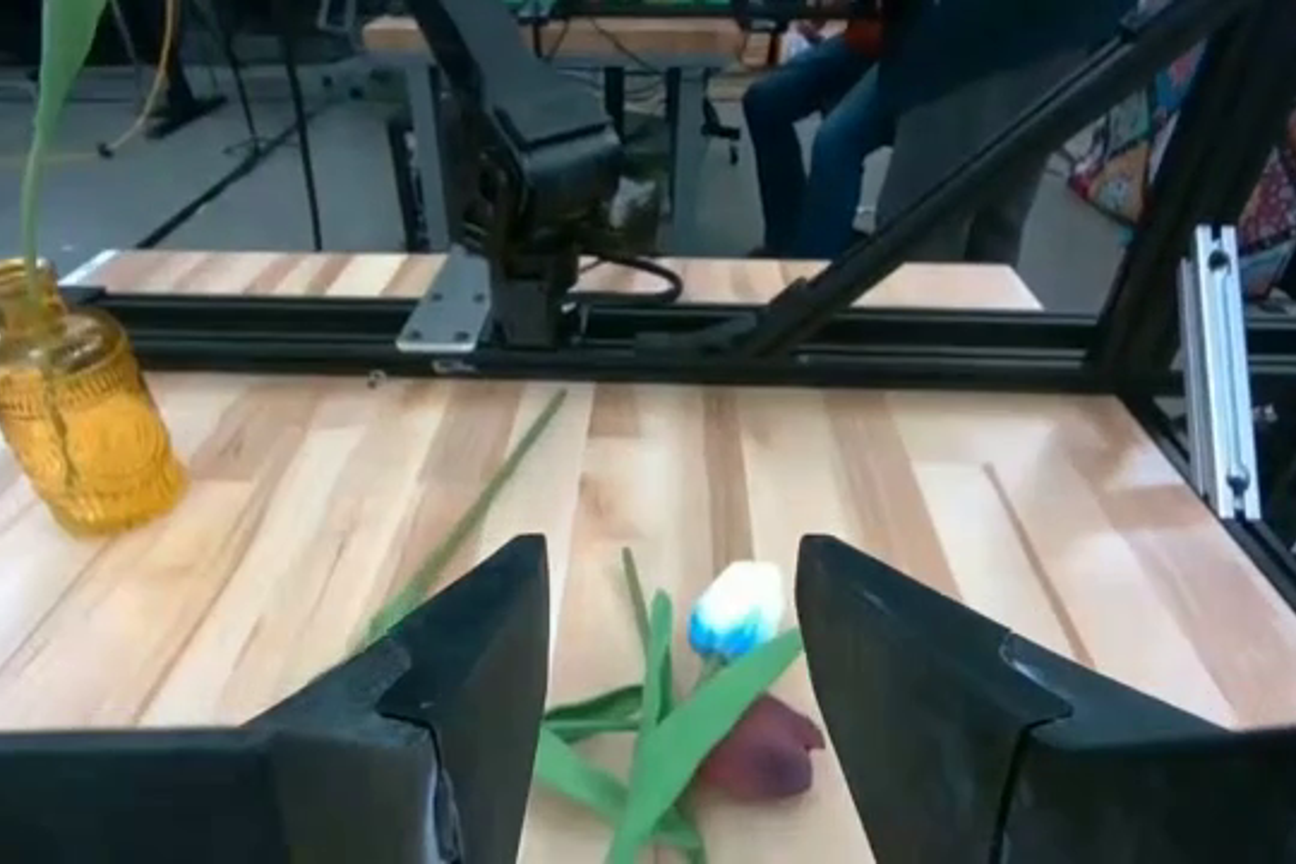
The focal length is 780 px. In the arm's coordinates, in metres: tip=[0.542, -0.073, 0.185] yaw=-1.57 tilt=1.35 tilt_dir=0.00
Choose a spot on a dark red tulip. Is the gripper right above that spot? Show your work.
Dark red tulip: pixel (757, 769)
Spot straight below the gripper: below the picture
Offset right in the picture ≈ 0.041 m
Offset up in the picture ≈ 0.075 m
Picture right, in the arm's axes = (cos(yaw), sin(yaw)) = (cos(-1.57), sin(-1.57)) = (0.001, -1.000)
Picture up, in the arm's axes = (-sin(yaw), cos(yaw)) = (1.000, 0.001)
Move = offset right × picture right + offset up × picture up = 0.041 × (0.001, -1.000) + 0.075 × (1.000, 0.001) = (0.075, -0.041) m
Goal = tip + move = (0.542, -0.073) + (0.075, -0.041) = (0.617, -0.114) m
Distance to move = √(0.075² + (-0.041)²) = 0.085 m
Lined up (within 0.02 m)? 0.085 ≥ 0.02, so no
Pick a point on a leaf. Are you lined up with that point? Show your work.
Leaf: pixel (678, 745)
Spot straight below the gripper: below the picture
Offset right in the picture ≈ 0.014 m
Offset up in the picture ≈ 0.075 m
Picture right, in the arm's axes = (cos(yaw), sin(yaw)) = (cos(-1.57), sin(-1.57)) = (0.001, -1.000)
Picture up, in the arm's axes = (-sin(yaw), cos(yaw)) = (1.000, 0.001)
Move = offset right × picture right + offset up × picture up = 0.014 × (0.001, -1.000) + 0.075 × (1.000, 0.001) = (0.075, -0.014) m
Goal = tip + move = (0.542, -0.073) + (0.075, -0.014) = (0.617, -0.087) m
Distance to move = √(0.075² + (-0.014)²) = 0.076 m
Lined up (within 0.02 m)? 0.076 ≥ 0.02, so no
